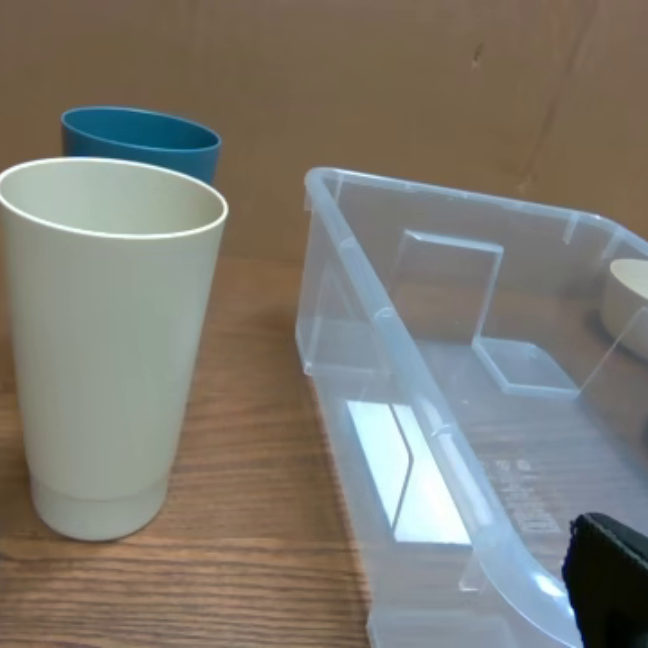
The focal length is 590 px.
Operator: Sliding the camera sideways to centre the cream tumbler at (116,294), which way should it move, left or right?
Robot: left
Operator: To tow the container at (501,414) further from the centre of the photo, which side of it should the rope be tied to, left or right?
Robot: right
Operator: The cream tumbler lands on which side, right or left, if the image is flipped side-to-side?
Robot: right
